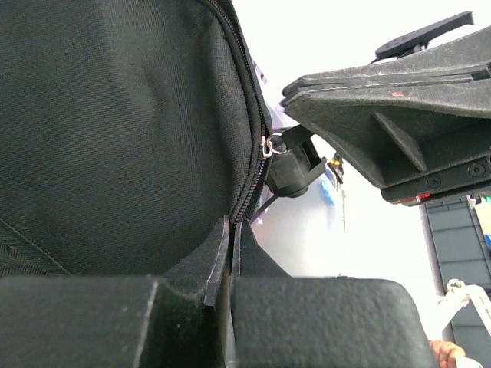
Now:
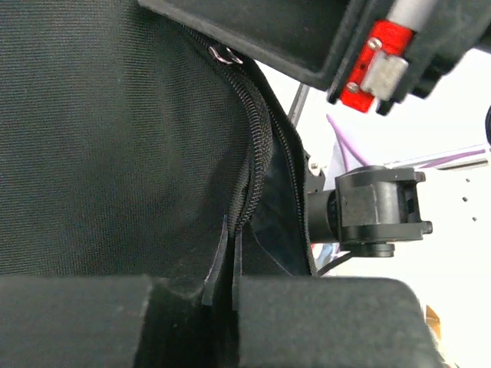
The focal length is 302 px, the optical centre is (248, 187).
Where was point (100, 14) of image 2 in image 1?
out of view
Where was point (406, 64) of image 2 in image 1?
moved
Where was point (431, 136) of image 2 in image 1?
hidden
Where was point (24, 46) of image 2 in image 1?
out of view
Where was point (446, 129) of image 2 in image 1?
hidden
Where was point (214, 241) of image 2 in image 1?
on the gripper
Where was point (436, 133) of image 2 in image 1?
hidden
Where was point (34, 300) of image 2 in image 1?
on the gripper
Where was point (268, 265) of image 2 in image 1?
on the gripper
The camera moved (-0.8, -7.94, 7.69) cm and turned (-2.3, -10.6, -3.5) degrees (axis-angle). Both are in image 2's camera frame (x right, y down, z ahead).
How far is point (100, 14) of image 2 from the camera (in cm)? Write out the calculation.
Match in image 1: out of view, so can't triangulate
Estimated depth ≈ 14.5 cm
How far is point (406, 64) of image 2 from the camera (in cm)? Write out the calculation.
Match in image 1: it moved, so can't triangulate
Estimated depth ≈ 6.5 cm
